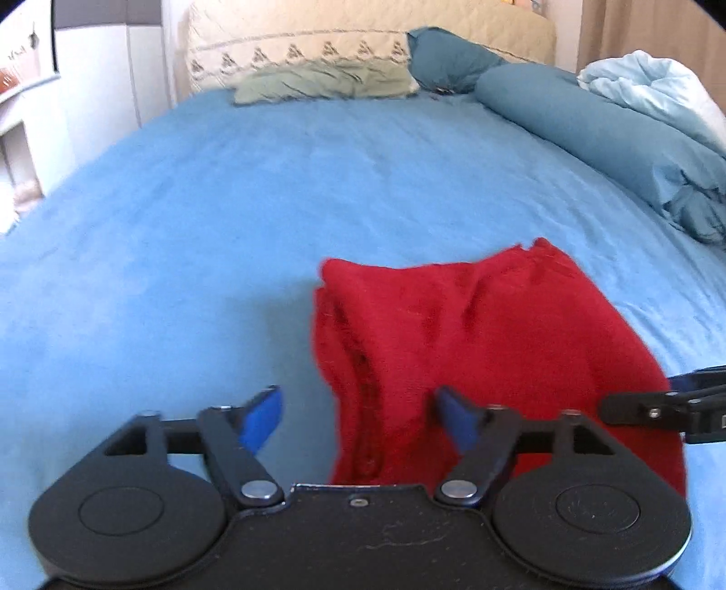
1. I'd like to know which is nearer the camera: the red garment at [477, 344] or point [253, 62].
The red garment at [477, 344] sits closer.
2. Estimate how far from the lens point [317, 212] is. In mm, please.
354 mm, roughly.
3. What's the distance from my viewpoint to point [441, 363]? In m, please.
Looks like 0.175 m.
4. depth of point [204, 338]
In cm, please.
21.9 cm.
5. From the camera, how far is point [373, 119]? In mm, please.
I'd estimate 729 mm.
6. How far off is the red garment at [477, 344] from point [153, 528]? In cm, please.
Around 18.1 cm, point to point.
